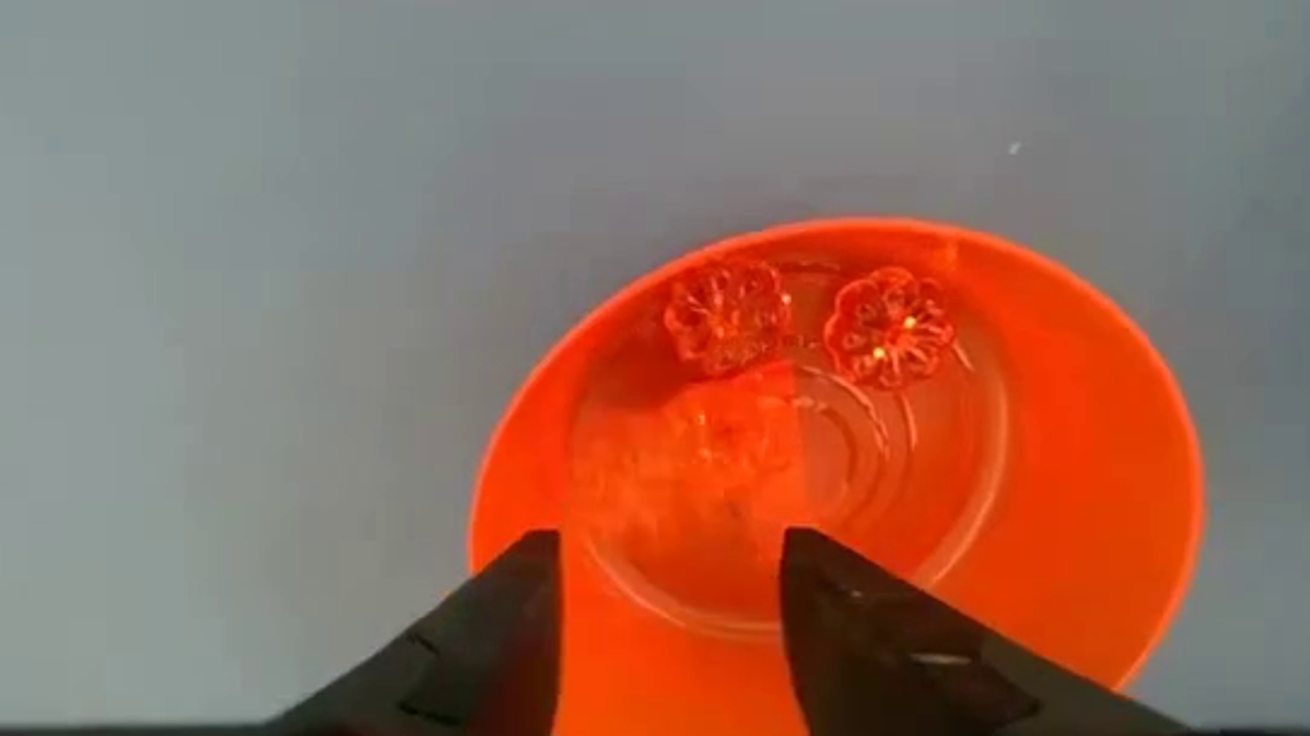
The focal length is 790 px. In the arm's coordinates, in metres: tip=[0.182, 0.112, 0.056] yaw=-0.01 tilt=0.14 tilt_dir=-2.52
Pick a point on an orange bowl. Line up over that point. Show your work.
Orange bowl: at (1045, 517)
Going straight down, the gripper lands at: (686, 395)
Offset right in the picture ≈ 0.070 m
Offset up in the picture ≈ -0.016 m
Picture right, in the arm's axes = (cos(yaw), sin(yaw)) = (cos(-0.01), sin(-0.01)) = (1.000, -0.010)
Picture up, in the arm's axes = (-sin(yaw), cos(yaw)) = (0.010, 1.000)
Move = offset right · picture right + offset up · picture up = 0.070 · (1.000, -0.010) + (-0.016) · (0.010, 1.000) = (0.070, -0.017) m
Goal = tip + move = (0.182, 0.112) + (0.070, -0.017) = (0.252, 0.095) m
Length of the move = √(0.070² + (-0.017)²) = 0.072 m
Lined up before the move (within 0.02 m)? 0.072 ≥ 0.02, so no
